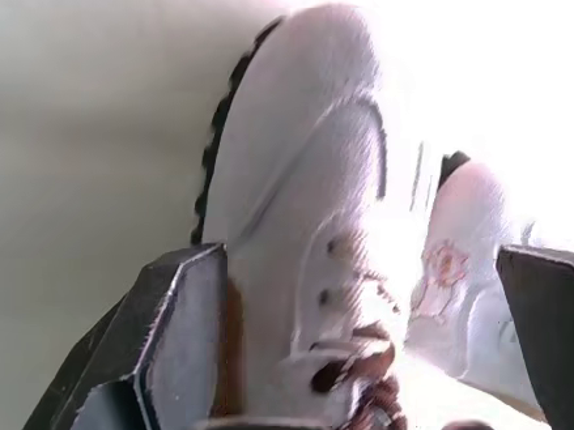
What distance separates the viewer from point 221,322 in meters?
0.10

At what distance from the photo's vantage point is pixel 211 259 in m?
0.10

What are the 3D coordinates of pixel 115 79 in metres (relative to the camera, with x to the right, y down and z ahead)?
(-0.036, -0.029, 0.113)

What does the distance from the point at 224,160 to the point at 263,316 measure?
33mm

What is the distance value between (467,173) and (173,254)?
9.8 cm

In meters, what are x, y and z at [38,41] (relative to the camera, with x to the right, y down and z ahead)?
(-0.048, -0.034, 0.104)

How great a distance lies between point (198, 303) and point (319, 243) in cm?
2.4

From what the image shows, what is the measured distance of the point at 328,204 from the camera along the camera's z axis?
0.09 m

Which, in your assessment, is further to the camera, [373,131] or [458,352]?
[458,352]

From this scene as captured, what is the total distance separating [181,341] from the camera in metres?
0.07

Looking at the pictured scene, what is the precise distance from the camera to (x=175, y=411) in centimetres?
7.1

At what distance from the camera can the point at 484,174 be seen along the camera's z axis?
6.08 inches

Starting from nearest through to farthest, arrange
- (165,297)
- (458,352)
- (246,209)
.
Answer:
(165,297), (246,209), (458,352)

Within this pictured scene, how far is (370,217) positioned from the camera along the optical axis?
0.309 feet

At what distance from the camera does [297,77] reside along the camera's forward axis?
0.326 feet

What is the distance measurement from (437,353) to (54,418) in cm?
12.1

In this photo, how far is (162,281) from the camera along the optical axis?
81 mm

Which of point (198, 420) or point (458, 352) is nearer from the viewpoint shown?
point (198, 420)

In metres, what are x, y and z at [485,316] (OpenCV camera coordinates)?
(0.059, 0.030, 0.147)

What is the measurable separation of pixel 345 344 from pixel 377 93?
0.05 m

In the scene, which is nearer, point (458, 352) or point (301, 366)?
point (301, 366)

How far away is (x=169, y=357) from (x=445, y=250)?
10.8 cm

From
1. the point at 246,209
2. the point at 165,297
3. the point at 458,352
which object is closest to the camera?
the point at 165,297
